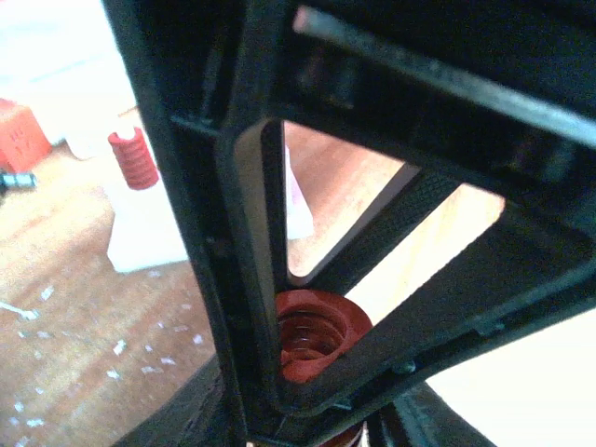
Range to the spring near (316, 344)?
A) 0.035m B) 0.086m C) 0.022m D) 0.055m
B
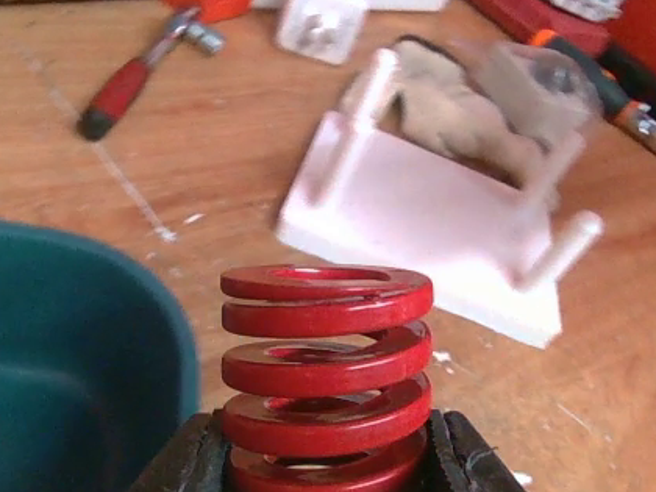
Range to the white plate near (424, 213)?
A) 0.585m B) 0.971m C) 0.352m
C
